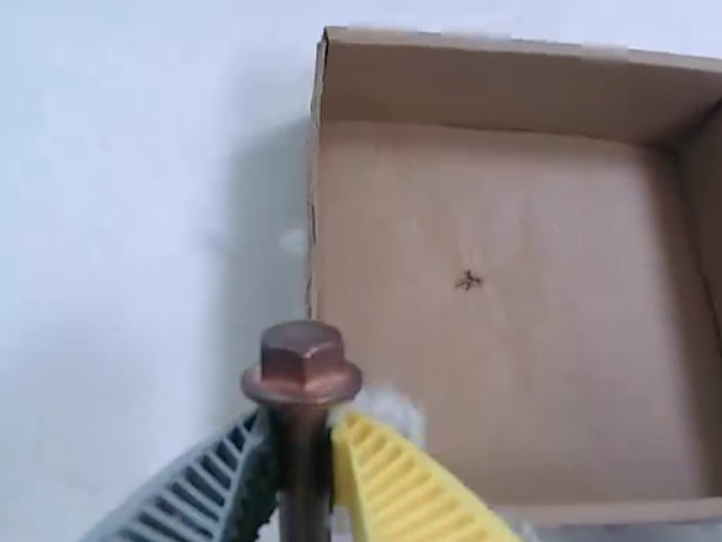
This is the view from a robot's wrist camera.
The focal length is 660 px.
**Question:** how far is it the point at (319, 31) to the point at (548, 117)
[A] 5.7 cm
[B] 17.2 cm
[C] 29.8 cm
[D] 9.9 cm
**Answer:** [D] 9.9 cm

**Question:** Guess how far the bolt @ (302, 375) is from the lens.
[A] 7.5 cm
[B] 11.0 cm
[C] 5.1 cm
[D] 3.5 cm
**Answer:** [B] 11.0 cm

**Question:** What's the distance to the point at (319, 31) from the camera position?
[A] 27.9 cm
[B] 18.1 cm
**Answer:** [A] 27.9 cm

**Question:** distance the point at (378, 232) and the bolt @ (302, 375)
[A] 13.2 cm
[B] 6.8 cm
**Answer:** [A] 13.2 cm

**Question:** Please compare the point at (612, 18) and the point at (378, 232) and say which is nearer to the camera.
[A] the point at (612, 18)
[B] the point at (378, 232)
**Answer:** [B] the point at (378, 232)

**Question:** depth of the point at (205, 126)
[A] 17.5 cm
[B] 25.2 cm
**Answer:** [B] 25.2 cm

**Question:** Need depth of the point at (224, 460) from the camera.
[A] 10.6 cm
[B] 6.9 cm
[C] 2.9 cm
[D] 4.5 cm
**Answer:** [A] 10.6 cm

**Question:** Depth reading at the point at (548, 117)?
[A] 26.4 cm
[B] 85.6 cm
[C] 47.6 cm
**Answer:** [A] 26.4 cm

